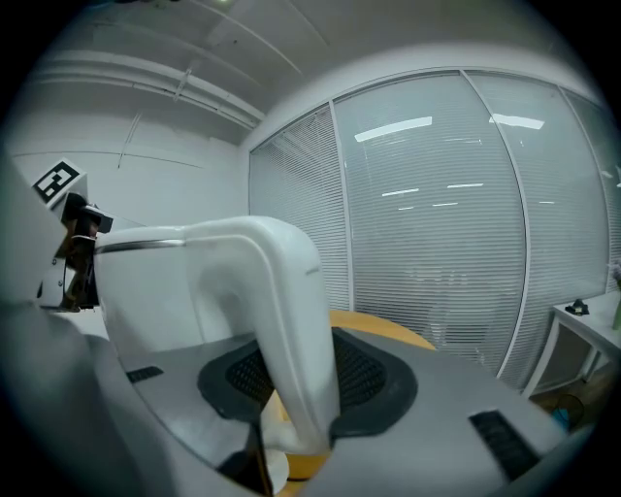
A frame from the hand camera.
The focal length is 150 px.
The scene depth at pixel <420, 176> is 65 centimetres.
The distance between the camera and pixel <342, 323> comes out to 68 centimetres.
In the comparison between pixel <246, 145> and pixel <371, 204>, the closer to the camera is pixel <371, 204>.
Pixel <213, 168> lies at roughly 127 centimetres from the camera.
Straight-line distance, pixel <342, 323> to pixel <420, 176>: 90 centimetres.
The picture puts pixel <215, 208> at a depth of 127 centimetres.
Looking through the camera, pixel <349, 207> is about 89 centimetres away.
The estimated distance from pixel <349, 207> to pixel <371, 204> is 13 centimetres.
